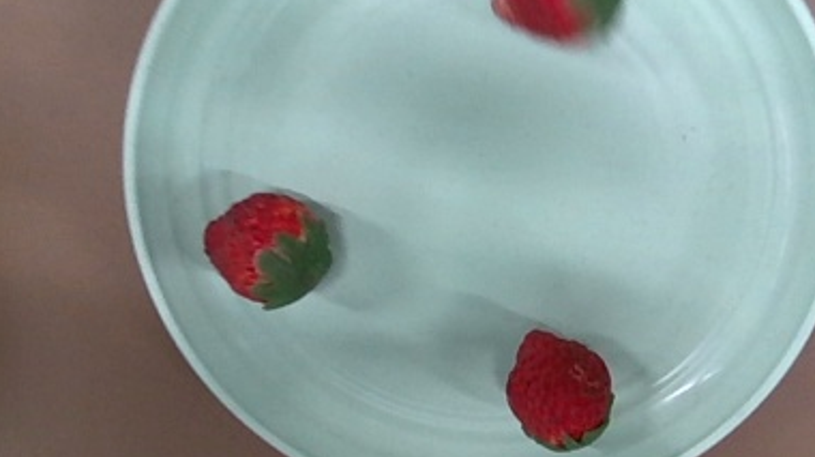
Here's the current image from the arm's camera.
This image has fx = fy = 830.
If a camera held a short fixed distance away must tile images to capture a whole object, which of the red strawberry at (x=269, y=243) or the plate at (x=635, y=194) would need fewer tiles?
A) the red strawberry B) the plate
A
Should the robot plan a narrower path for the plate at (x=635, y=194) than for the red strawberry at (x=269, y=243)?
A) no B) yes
A
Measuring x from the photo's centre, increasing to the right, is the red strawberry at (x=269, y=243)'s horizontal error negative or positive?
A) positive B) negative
B
